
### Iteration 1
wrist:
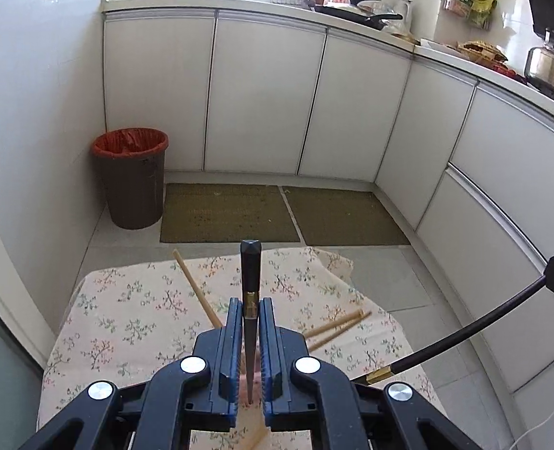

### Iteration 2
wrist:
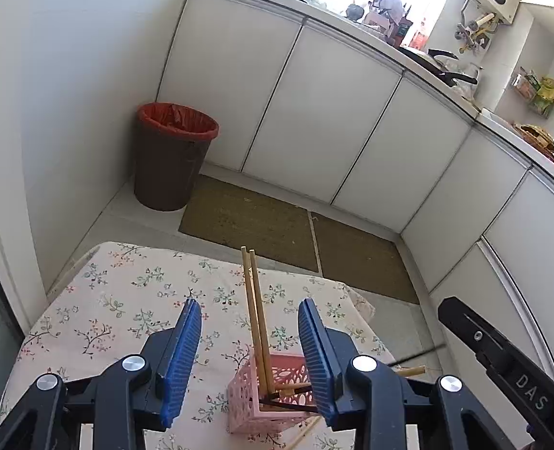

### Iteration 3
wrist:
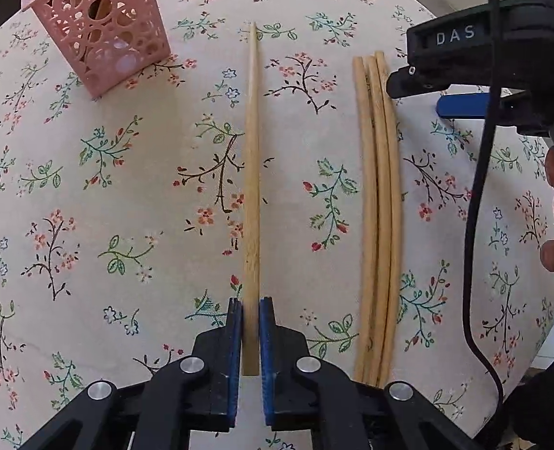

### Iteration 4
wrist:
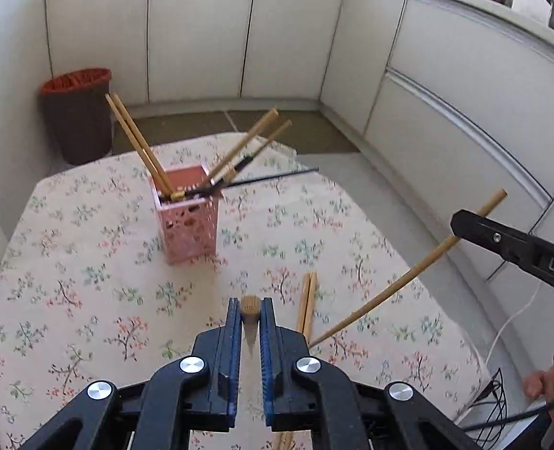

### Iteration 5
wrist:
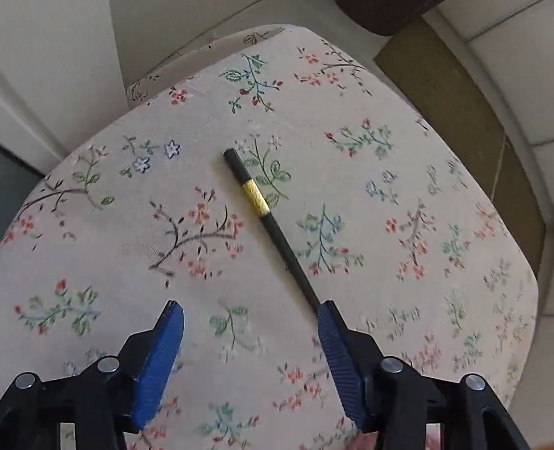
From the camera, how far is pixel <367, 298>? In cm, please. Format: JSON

{"value_cm": 18.5}

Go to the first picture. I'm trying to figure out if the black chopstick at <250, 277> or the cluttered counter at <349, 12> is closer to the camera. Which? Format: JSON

{"value": "black chopstick"}

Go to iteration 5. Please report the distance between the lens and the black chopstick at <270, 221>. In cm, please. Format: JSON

{"value_cm": 16.7}

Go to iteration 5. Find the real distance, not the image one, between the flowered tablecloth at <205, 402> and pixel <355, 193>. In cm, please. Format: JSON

{"value_cm": 15.8}

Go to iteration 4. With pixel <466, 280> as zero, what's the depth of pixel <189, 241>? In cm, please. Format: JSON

{"value_cm": -43.7}

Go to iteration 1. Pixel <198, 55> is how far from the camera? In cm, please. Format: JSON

{"value_cm": 88.6}

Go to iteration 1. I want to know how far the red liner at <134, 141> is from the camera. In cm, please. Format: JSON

{"value_cm": 95.3}

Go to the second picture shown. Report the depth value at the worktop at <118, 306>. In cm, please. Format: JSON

{"value_cm": 35.5}

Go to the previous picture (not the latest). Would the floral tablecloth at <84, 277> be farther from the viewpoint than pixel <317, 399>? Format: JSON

{"value": true}

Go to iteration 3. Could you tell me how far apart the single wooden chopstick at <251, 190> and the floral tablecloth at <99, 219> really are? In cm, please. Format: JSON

{"value_cm": 9.2}

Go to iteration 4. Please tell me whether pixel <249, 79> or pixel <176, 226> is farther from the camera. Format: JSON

{"value": "pixel <249, 79>"}

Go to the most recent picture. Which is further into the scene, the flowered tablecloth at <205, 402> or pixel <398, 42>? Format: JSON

{"value": "pixel <398, 42>"}

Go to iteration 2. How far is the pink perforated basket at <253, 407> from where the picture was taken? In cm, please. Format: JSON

{"value_cm": 24.0}

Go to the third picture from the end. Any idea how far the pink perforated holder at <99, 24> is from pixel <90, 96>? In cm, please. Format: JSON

{"value_cm": 6.5}

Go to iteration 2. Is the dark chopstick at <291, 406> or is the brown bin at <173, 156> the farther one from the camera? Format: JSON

{"value": "brown bin"}

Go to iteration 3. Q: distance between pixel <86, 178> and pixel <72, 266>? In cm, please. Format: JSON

{"value_cm": 5.6}

